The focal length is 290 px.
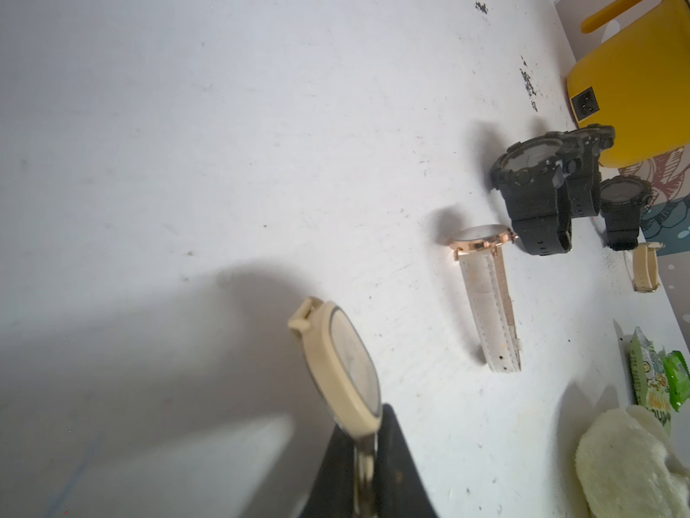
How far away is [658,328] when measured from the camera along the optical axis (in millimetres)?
372

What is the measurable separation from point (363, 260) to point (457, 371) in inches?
2.80

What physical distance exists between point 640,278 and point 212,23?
49.1cm

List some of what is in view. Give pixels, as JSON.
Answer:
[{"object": "dial", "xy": [347, 358]}]

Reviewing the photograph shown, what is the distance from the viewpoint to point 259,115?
0.361 feet

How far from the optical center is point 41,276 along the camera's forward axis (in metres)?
0.072

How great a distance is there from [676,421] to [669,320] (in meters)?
0.170

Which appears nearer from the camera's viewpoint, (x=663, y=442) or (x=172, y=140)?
(x=172, y=140)

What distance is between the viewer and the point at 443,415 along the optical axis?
128 mm

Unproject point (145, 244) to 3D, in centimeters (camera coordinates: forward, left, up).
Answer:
(8.3, 5.4, 0.4)

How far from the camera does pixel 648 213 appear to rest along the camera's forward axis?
0.494 metres

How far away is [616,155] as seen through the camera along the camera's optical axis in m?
0.364

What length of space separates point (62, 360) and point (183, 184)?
1.95 inches

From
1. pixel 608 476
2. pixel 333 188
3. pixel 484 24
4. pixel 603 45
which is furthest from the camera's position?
pixel 603 45

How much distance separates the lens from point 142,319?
3.13 inches

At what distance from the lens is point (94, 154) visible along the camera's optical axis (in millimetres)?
82

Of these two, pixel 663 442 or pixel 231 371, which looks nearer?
pixel 231 371

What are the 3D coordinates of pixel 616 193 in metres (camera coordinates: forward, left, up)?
(0.301, -0.302, 0.068)
